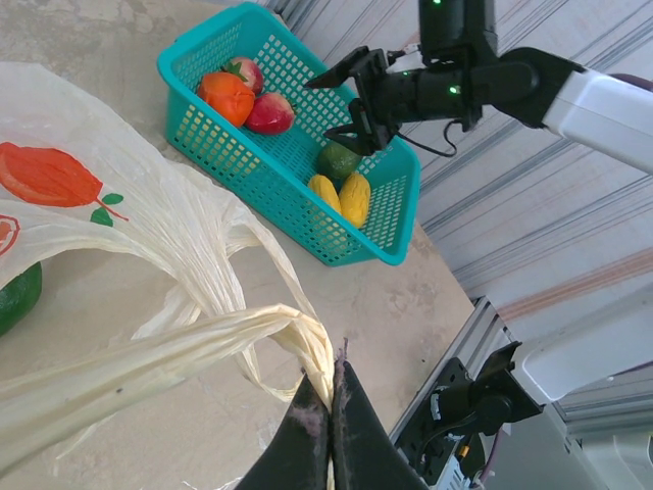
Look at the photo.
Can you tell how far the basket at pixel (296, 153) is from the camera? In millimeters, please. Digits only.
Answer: 625
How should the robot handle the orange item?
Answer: Grip it lightly to avoid bruising it.
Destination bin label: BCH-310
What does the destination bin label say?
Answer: BCH-310
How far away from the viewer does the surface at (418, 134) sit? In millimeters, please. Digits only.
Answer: 778
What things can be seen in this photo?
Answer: A teal basket with red, orange, yellow and green produce, a thin plastic bag with a green item in it, and robot arms with grippers.
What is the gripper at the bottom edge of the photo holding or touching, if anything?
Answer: It is pinching the handle of a thin, whitish plastic bag.
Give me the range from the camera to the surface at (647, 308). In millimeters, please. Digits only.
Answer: 361
